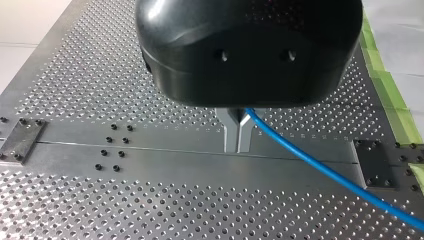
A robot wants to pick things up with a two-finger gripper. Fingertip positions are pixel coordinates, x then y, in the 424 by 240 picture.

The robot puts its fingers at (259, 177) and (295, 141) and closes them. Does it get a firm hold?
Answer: No

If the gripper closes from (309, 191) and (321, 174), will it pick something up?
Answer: Yes

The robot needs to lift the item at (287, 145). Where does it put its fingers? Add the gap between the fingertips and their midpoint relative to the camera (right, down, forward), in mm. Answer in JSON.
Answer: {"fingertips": [[325, 201], [359, 198]], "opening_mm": 28, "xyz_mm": [102, 56, 243]}

